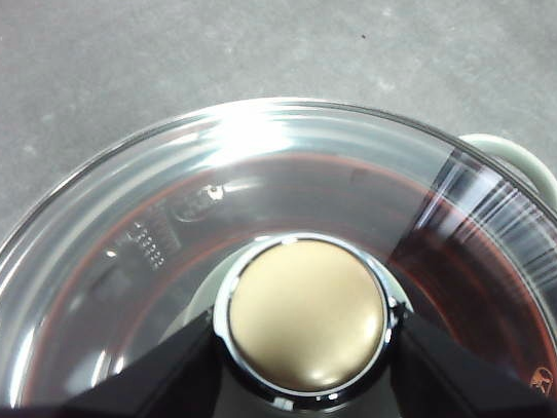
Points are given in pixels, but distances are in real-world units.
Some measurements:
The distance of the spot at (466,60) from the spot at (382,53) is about 77 mm.
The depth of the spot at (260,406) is 112 mm.
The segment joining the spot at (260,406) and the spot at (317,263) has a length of 37 mm.
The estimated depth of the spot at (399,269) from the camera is 230 mm.
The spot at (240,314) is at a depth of 106 mm.
